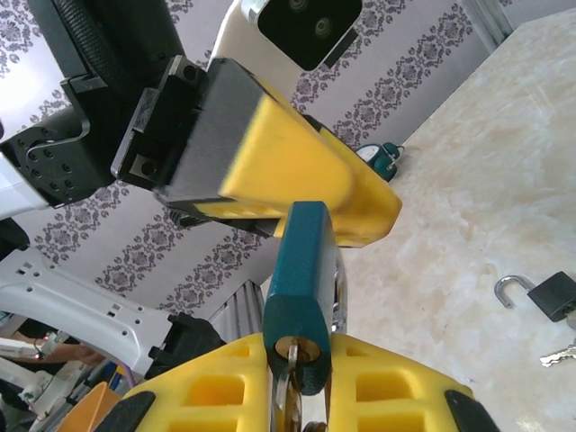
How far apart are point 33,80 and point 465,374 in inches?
29.81

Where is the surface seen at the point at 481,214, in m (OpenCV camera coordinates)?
(0.220, -0.006, 0.401)

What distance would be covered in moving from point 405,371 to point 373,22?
75.3 centimetres

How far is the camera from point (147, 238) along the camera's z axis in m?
0.713

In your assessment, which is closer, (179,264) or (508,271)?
(508,271)

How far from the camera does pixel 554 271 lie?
29.4 cm

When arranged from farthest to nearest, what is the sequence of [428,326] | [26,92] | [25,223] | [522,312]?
[25,223] → [26,92] → [428,326] → [522,312]

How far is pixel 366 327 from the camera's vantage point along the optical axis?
1.353 feet

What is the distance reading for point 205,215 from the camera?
0.463ft

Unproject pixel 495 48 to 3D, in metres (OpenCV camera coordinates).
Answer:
(0.431, -0.357, 0.728)

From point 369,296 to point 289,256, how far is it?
392 mm

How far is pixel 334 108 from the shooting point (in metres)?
0.716

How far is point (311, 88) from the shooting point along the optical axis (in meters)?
0.697

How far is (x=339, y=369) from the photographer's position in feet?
0.234

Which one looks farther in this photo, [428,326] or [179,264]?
[179,264]

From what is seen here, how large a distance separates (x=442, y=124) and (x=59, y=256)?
0.762 m

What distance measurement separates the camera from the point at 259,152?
10.8cm
